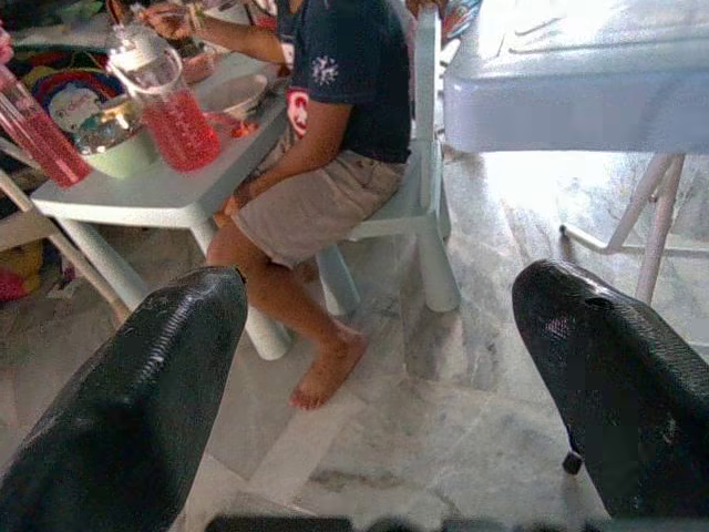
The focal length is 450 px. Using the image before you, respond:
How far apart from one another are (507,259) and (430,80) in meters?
0.580

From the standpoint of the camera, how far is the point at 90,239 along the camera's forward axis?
1082 mm

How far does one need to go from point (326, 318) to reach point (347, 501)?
35.0cm

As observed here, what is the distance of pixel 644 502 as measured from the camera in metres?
0.063

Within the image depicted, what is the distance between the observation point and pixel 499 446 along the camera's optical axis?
2.729 feet

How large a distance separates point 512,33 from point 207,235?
2.290ft

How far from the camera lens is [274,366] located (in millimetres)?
1082

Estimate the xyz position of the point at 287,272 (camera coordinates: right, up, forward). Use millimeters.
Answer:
(-134, -11, 878)

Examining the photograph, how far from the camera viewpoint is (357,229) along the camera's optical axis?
0.918 metres

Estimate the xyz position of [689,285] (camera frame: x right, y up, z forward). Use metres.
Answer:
(0.725, -0.040, 0.970)

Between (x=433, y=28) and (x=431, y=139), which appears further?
(x=431, y=139)

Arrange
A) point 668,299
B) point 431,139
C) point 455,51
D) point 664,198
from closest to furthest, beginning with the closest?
1. point 455,51
2. point 664,198
3. point 431,139
4. point 668,299

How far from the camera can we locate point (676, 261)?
102.1 centimetres

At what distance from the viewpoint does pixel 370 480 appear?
84.3cm

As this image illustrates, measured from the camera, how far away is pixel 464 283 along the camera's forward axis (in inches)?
43.13

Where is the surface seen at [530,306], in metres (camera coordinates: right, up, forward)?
(0.036, -0.008, 0.093)

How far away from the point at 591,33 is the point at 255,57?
917 millimetres

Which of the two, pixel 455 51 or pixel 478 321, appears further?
pixel 478 321

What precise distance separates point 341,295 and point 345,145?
0.384 meters

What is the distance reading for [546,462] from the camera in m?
0.798

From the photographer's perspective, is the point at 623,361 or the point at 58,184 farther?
the point at 58,184

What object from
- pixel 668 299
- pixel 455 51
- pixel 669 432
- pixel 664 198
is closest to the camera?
pixel 669 432

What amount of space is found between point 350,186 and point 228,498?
0.650 m
